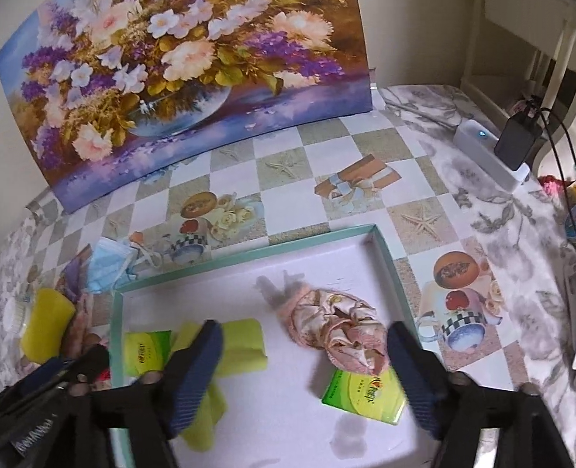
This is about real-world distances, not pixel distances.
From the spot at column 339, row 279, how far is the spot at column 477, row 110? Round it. approx 39 cm
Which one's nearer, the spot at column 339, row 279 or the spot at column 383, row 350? The closer one is the spot at column 383, row 350.
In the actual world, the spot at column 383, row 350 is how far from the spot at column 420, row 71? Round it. The distance is about 49 cm.
